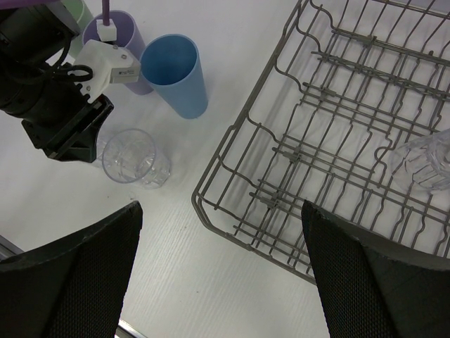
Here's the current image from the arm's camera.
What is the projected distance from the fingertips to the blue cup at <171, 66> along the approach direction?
33.1 centimeters ahead.
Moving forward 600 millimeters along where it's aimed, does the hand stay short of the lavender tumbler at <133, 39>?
nope
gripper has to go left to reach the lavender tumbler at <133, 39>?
yep
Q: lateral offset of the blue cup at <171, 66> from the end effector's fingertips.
Best guess: 8.0 centimeters to the left.
